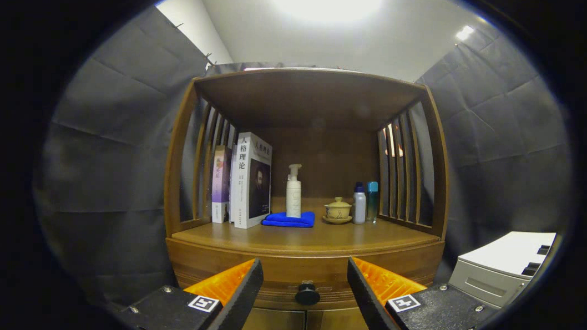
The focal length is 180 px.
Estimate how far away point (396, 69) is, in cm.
166.1
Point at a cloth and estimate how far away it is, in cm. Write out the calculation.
Position in the image: (276, 219)
Endpoints: (263, 219), (314, 219)
Apparent size = 314 − 263 = 51 px
True size ≈ 13.6 cm
Distance from the camera = focal length × true size ÷ apparent size = 180 × 13.6 ÷ 51 = 48.0 cm
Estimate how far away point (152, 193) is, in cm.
69.6
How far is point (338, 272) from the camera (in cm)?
26.1
